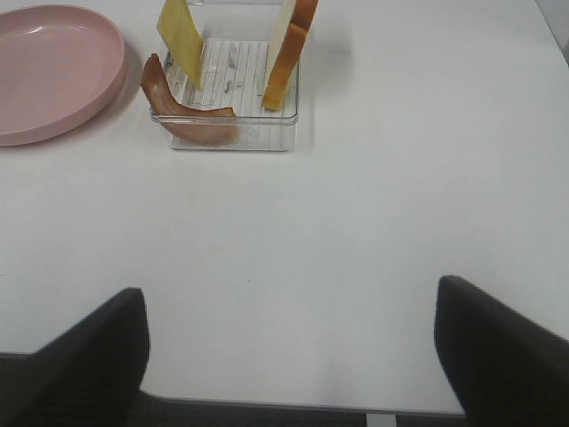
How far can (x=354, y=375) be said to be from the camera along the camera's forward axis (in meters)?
0.313

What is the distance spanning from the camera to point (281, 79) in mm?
428

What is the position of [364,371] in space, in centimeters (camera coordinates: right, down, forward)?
(5.6, 12.3, 31.5)

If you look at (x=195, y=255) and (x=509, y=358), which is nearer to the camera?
(x=509, y=358)

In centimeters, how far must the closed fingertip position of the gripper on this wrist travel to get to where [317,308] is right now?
22.8

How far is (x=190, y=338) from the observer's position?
0.329 meters

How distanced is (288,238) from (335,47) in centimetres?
26.0

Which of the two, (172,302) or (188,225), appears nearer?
(172,302)

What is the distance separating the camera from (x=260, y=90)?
48.0 centimetres

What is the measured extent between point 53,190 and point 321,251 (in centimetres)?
24.9

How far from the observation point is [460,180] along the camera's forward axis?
0.409 meters

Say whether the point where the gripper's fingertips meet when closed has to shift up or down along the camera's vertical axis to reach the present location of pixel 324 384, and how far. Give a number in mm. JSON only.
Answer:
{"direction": "down", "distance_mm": 99}

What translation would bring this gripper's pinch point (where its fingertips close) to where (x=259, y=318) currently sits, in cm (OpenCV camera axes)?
(-1.9, 6.1, 21.6)

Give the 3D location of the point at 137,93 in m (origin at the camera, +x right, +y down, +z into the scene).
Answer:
(-0.158, -0.111, 0.480)

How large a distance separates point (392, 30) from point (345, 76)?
10.1 cm

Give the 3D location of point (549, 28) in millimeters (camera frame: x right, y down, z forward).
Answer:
(317, -202, 536)

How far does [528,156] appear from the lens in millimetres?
424

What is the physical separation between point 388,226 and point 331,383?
139 millimetres

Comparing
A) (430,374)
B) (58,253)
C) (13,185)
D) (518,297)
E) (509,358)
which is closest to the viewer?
(509,358)

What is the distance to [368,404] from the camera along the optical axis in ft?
0.994

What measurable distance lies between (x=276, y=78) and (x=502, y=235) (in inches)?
9.65

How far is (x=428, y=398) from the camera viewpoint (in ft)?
0.999

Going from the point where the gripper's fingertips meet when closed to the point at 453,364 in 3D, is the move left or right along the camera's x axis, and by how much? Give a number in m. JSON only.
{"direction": "right", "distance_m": 0.041}

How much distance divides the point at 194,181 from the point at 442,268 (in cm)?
22.8

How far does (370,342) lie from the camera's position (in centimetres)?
32.6

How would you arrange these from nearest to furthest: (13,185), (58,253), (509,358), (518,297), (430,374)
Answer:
(509,358)
(430,374)
(518,297)
(58,253)
(13,185)

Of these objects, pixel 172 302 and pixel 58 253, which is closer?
pixel 172 302
